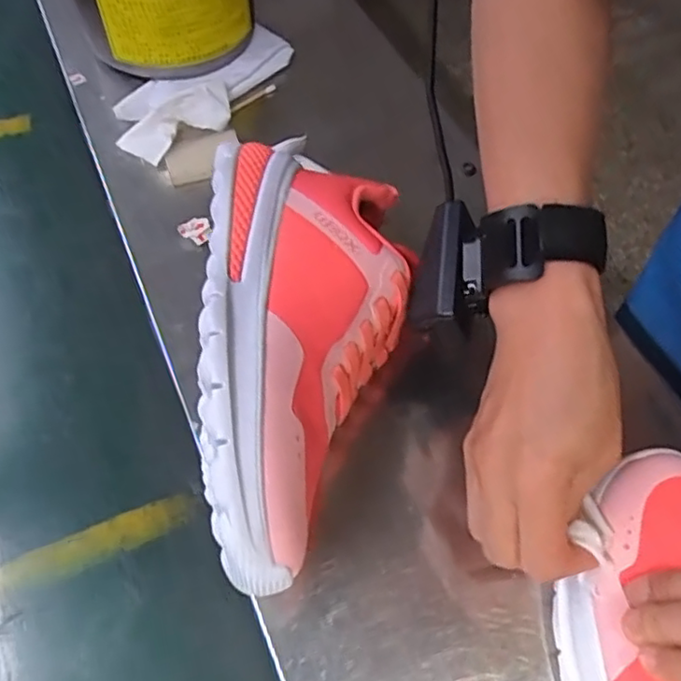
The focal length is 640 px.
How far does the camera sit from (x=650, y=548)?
29.3 centimetres

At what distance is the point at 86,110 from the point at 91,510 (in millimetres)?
301

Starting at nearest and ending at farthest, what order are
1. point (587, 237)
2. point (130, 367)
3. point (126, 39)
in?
1. point (587, 237)
2. point (130, 367)
3. point (126, 39)

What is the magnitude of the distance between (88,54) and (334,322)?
0.34m

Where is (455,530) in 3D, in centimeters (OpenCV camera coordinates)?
(6.5, 10.5, 36.2)

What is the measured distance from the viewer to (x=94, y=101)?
0.49 m

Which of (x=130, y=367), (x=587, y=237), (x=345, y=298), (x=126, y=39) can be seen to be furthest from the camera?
(x=126, y=39)

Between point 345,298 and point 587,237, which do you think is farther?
point 345,298

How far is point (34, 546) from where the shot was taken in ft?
1.15

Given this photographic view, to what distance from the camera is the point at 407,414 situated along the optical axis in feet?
1.40

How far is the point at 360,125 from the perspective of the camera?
1.644ft

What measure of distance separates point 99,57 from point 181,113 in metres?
0.09

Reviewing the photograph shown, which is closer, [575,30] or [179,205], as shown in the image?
[575,30]

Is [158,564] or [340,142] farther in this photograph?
[340,142]

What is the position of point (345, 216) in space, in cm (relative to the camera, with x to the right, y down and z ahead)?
(0.3, -6.8, 34.5)

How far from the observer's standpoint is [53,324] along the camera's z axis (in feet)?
1.40

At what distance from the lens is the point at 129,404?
1.275 ft

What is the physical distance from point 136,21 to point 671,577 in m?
0.47

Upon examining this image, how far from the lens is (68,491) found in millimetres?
361

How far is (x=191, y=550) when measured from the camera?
35.3cm

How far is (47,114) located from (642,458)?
509 mm

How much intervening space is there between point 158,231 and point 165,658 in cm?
25.0

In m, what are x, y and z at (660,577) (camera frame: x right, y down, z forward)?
(0.137, 0.101, 0.275)
